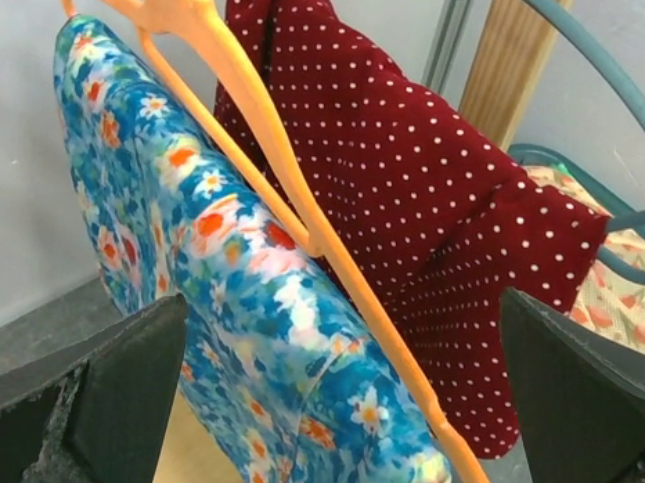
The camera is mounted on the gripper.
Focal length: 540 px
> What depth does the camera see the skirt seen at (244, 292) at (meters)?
0.269 meters
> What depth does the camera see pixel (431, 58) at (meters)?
0.825 meters
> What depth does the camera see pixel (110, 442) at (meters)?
0.104 meters
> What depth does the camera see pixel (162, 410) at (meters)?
0.133 meters
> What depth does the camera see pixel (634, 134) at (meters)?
0.650 meters
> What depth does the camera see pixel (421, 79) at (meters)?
0.858 meters
